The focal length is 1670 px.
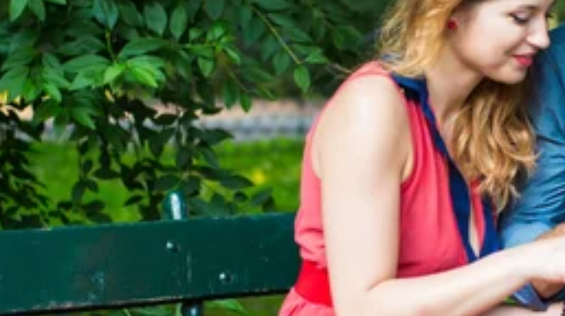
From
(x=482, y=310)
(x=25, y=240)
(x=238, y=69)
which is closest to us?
(x=482, y=310)

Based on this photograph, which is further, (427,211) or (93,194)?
(93,194)

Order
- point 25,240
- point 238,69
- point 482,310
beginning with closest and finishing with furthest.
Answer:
point 482,310 < point 25,240 < point 238,69

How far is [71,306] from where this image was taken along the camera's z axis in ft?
11.8

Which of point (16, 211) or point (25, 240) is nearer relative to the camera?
point (25, 240)

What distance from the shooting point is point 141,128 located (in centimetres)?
464

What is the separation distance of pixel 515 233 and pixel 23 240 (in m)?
1.04

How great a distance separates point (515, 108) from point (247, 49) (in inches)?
50.3

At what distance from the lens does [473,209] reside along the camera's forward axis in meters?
3.29

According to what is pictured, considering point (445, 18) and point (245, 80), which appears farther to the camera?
point (245, 80)

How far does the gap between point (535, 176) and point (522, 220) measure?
10 centimetres

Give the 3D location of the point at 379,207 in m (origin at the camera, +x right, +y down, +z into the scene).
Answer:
(0.17, 0.09, 2.90)

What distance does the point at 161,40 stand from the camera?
4.15 meters

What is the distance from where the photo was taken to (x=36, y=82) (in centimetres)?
409

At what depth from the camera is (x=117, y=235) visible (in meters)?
3.65

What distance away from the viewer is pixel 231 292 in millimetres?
3750

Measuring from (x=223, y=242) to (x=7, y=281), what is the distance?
19.0 inches

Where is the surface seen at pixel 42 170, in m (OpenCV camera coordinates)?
(-1.64, 0.08, 11.61)

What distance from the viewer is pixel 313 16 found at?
4.53m

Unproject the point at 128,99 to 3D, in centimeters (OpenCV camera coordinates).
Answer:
(-42, -16, 461)

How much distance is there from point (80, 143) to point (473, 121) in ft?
5.46

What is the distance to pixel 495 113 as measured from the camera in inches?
130

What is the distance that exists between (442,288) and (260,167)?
9.15 metres
